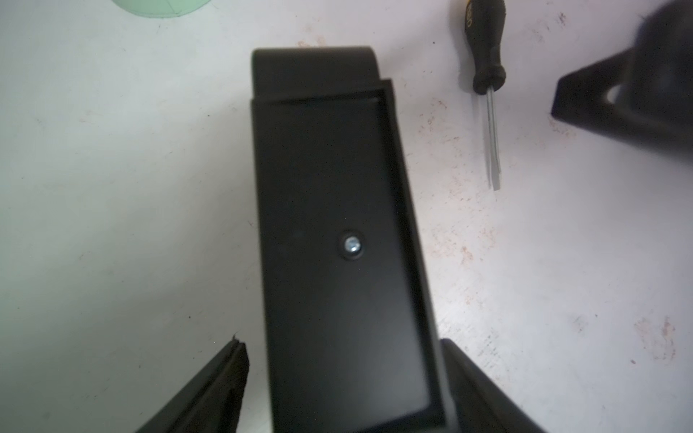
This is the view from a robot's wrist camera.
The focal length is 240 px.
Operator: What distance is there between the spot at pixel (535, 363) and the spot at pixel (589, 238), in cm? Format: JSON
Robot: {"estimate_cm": 9.4}
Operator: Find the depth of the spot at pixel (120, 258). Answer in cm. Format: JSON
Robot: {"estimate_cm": 15.6}
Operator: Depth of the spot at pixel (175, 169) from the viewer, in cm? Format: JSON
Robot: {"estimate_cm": 17.0}
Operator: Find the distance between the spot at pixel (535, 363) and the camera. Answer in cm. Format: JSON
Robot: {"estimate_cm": 15.7}
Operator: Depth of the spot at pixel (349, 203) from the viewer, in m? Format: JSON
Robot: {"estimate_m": 0.074}
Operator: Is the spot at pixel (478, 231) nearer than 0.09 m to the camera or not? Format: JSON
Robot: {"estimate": false}
